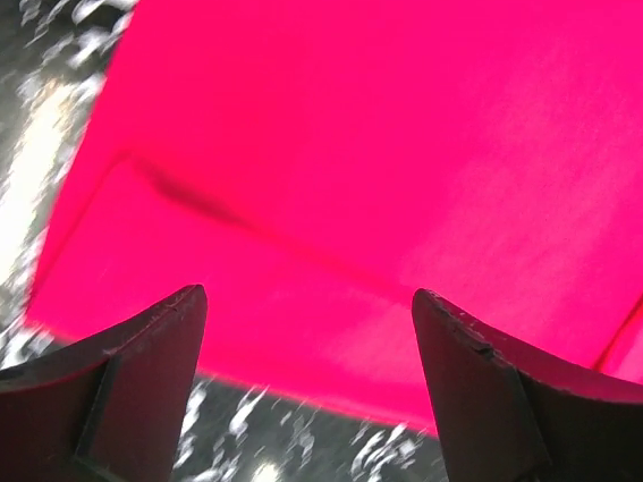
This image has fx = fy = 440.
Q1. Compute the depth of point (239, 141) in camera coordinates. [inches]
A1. 9.1 inches.

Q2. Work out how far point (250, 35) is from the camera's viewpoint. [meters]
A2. 0.219 meters.

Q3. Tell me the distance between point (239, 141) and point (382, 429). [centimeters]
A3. 23.5 centimeters.

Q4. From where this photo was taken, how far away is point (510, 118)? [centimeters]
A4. 28.4 centimeters.

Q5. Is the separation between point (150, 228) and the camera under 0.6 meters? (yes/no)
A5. Yes.

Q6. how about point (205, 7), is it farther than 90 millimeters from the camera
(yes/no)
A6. Yes.

